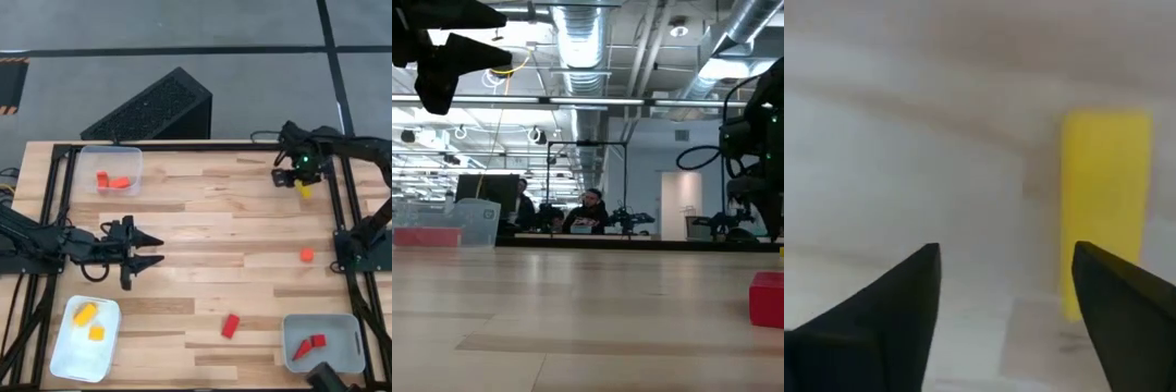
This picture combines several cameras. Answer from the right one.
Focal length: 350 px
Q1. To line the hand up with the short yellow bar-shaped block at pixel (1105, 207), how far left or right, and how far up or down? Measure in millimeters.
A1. Jog 37 mm right and 7 mm up.

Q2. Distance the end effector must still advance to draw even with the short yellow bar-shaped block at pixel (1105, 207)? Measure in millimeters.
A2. Still 25 mm.

